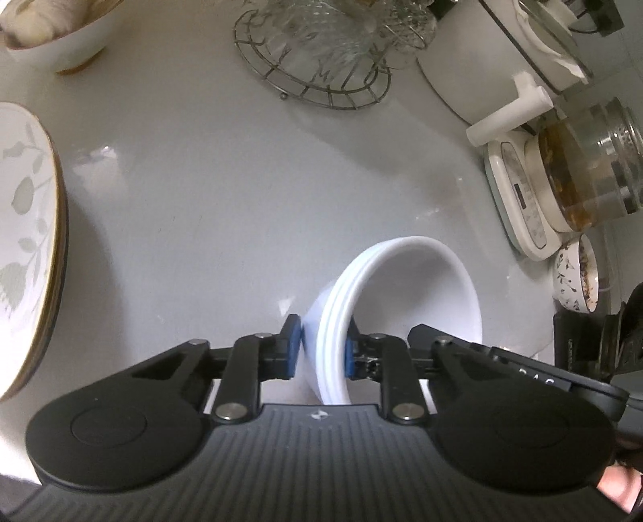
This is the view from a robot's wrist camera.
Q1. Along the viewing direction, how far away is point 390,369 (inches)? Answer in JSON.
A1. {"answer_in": 3.2}

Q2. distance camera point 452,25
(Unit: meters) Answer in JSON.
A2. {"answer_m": 0.251}

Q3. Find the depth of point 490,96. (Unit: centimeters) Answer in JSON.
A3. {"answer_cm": 27.2}

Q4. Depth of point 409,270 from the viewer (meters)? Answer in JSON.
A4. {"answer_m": 0.173}

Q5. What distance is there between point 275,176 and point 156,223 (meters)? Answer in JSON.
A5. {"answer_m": 0.090}

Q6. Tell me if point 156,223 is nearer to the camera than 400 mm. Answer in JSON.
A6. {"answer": true}

